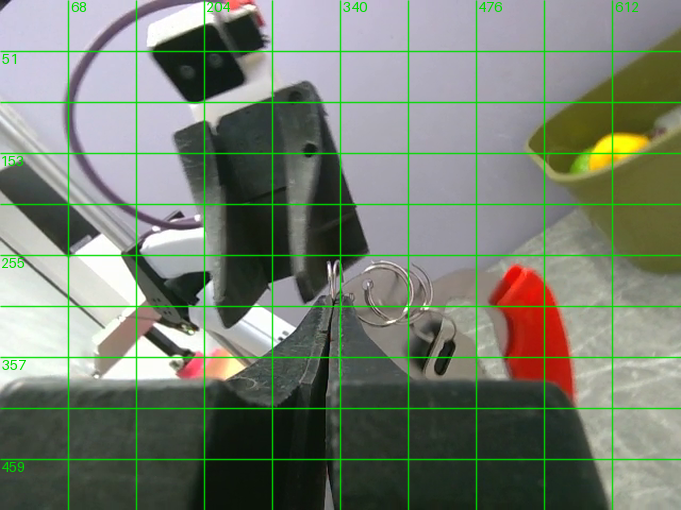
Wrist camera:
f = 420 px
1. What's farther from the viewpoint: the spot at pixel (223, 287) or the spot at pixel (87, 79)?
I'd go with the spot at pixel (87, 79).
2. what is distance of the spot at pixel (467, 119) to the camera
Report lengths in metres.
Its depth is about 0.712 metres.
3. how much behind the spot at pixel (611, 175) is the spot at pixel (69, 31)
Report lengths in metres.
Something like 0.237 metres.
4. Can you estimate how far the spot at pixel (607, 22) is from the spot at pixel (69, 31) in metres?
The distance is about 0.852 metres.
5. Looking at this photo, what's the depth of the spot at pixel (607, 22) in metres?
0.652 metres.
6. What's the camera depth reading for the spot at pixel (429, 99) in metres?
Somewhere near 0.704 metres.
